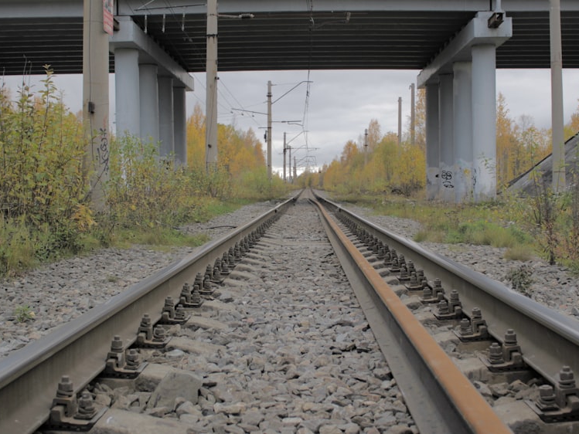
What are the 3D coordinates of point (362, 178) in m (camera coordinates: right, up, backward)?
(8.06, 4.32, -59.22)

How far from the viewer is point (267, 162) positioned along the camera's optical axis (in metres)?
39.9

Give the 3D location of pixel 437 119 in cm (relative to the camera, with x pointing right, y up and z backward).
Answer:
(826, 547, -2982)

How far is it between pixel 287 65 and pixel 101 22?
21.9 metres

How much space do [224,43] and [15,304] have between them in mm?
22741

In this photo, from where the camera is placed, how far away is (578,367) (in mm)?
2243

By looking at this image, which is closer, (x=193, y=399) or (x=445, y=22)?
(x=193, y=399)

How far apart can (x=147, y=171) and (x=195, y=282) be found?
5707 mm

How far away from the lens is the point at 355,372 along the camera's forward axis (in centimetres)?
277

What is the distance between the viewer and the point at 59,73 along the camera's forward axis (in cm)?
3176

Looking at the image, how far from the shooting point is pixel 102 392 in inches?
93.3

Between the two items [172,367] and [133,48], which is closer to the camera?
[172,367]

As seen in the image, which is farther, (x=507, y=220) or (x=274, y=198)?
(x=274, y=198)

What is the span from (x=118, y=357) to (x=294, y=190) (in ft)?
254

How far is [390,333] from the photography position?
10.4 feet

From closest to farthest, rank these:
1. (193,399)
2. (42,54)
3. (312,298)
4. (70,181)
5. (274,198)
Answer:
(193,399) < (312,298) < (70,181) < (42,54) < (274,198)

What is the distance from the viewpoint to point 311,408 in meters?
2.33

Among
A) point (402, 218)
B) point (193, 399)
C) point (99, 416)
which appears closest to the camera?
point (99, 416)

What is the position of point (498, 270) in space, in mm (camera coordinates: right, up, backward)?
(2273, -585, -5788)

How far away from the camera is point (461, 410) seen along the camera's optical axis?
70.7 inches

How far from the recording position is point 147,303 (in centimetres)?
356

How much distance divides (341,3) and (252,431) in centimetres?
2016

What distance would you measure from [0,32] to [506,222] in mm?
22248
